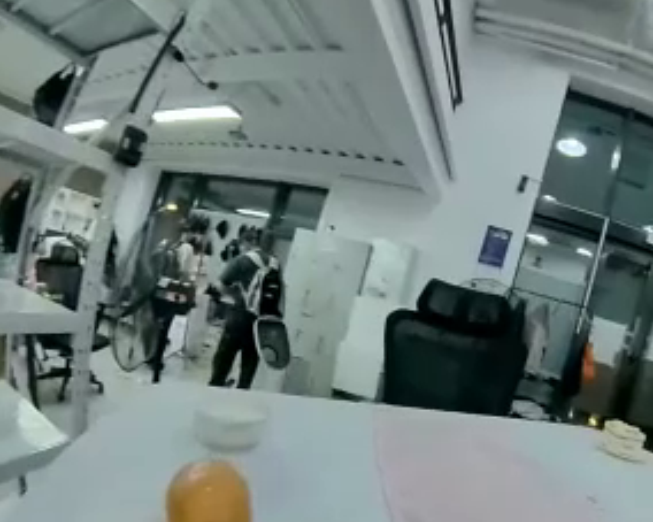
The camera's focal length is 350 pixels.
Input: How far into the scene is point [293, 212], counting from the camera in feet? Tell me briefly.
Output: Somewhere near 16.1 ft.
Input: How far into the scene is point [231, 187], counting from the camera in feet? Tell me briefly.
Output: Somewhere near 18.0 ft.
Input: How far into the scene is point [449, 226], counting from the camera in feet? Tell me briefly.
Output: Somewhere near 13.0 ft.
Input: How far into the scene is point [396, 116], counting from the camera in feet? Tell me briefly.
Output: Somewhere near 9.1 ft.
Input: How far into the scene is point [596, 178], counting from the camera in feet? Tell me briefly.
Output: Somewhere near 11.4 ft.
